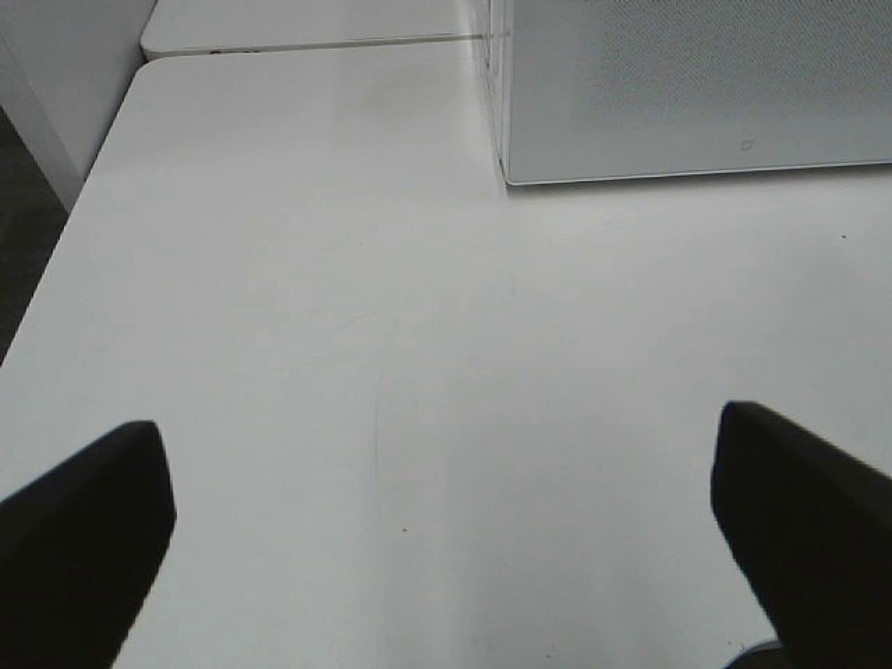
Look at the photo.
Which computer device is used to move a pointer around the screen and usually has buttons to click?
A mouse
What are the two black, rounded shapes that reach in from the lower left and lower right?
They are the fingers of the gripper.
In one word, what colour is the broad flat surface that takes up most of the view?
White
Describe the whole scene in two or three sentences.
A mostly bare, pale surface with a few faint marks and specks fills the view. A grey panel with a finely textured face stands at the top right, and a white raised edge runs along the top left. Two dark gripper fingers reach in from the lower corners.
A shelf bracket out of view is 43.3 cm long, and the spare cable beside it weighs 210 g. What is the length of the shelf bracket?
The shelf bracket is 43.3 cm long.
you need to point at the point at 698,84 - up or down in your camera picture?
Up.
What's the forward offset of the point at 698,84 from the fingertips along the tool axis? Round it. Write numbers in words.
Thirty-eight centimetres.
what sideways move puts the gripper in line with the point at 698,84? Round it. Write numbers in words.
Right: eighteen centimetres.
